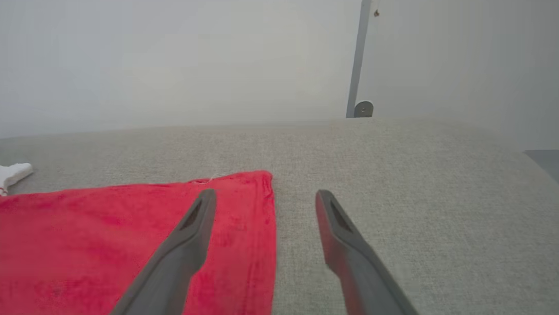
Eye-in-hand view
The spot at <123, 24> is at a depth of 43.8 centimeters.
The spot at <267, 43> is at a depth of 47.3 centimeters.
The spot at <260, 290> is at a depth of 17.4 centimeters.
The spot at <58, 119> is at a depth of 56.4 centimeters.
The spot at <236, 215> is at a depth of 21.5 centimeters.
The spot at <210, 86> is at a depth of 52.4 centimeters.
